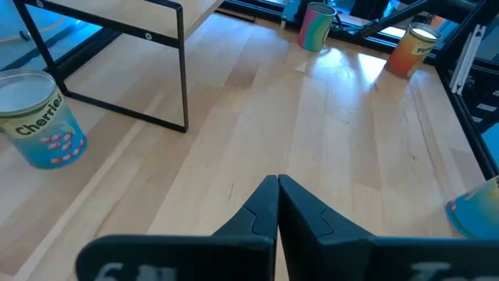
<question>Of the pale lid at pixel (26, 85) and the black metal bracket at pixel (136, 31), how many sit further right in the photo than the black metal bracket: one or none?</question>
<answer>None.</answer>
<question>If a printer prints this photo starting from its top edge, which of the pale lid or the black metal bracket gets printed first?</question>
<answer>The black metal bracket.</answer>
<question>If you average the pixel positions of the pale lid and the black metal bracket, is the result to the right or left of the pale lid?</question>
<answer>Right.</answer>
